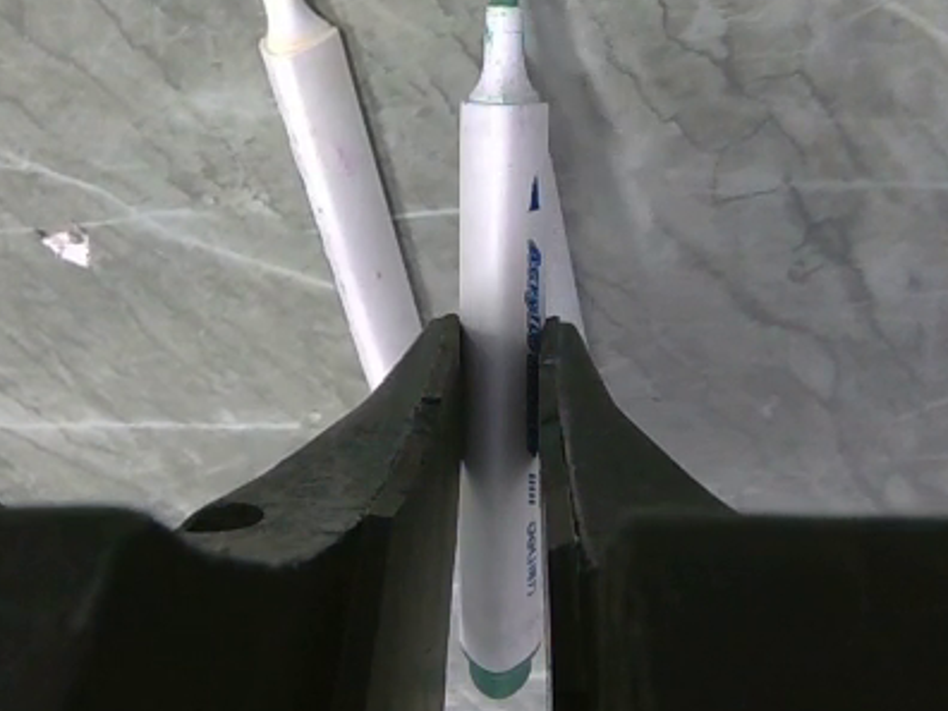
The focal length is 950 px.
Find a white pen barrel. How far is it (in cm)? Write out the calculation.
Pixel: (312, 87)
Endpoints: (314, 217), (383, 196)
Apparent size = √((383 − 314)² + (217 − 196)²) = 72 px
Actual size ≈ 1.2 cm
Depth = focal length × actual size ÷ apparent size = 950 × 1.2 ÷ 72 = 15.8 cm
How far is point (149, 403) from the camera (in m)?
0.200
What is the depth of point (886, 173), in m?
0.153
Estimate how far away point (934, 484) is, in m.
0.190
